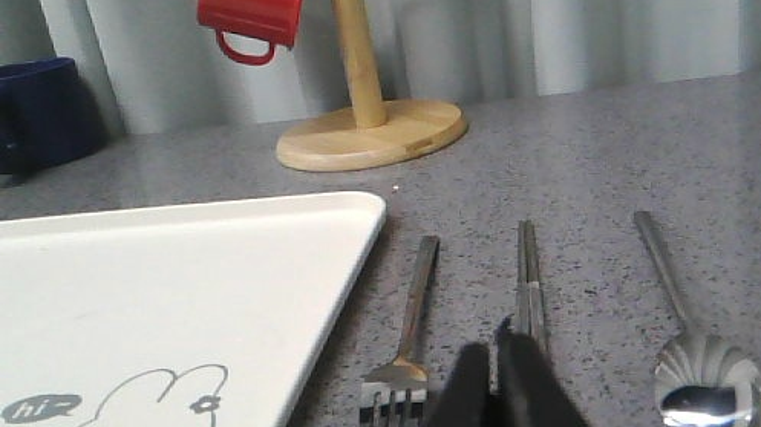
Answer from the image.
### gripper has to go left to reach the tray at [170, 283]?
Yes

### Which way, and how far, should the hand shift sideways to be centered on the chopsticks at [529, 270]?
Right: 1.6 cm

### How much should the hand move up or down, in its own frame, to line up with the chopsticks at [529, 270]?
Down: 9.3 cm

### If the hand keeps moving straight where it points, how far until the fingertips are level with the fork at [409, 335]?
17.7 cm

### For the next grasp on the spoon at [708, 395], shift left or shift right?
Right

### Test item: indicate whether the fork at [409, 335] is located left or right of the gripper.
Left

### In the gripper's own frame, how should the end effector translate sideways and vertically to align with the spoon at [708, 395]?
Right: 7.0 cm, then down: 8.1 cm

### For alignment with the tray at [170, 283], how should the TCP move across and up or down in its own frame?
Left: 16.9 cm, then down: 11.5 cm

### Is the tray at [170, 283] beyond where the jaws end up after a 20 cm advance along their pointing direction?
Yes

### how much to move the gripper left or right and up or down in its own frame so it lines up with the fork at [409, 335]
Left: 3.6 cm, then down: 9.8 cm

